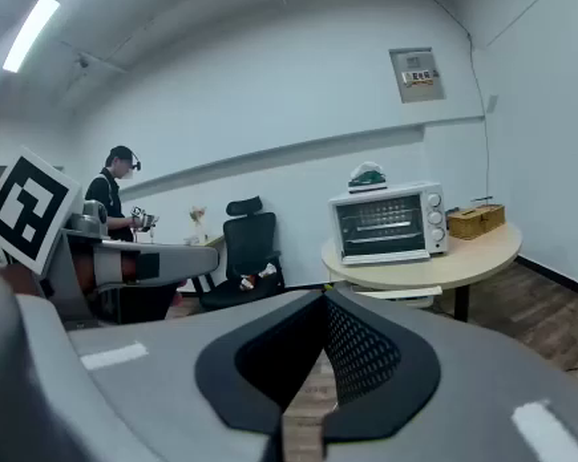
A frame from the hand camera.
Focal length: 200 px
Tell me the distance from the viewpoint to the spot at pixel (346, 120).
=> 144.5 cm.
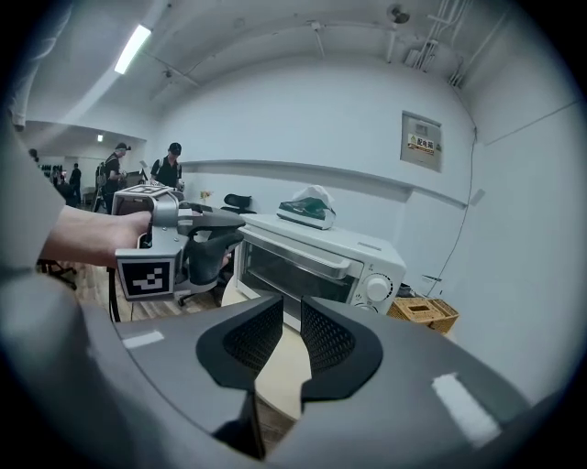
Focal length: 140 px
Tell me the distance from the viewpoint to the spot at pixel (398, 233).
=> 113.4 cm.
